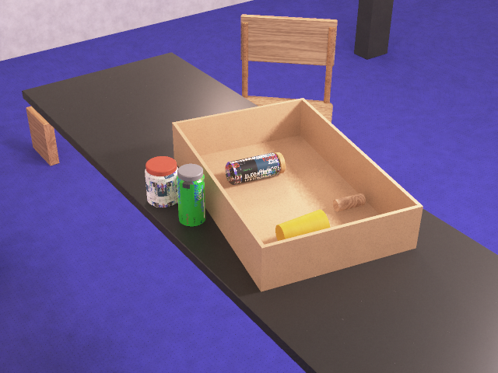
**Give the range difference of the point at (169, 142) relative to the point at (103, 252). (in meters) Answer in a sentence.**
Depth difference is -0.99 m.

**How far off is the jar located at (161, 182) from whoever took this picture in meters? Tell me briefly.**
Close to 1.77 m.

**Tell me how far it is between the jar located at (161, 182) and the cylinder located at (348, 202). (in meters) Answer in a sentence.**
It comes to 0.47 m.

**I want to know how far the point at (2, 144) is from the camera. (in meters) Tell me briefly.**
Around 3.87 m.

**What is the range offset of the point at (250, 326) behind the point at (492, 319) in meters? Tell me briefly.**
By about 1.23 m.

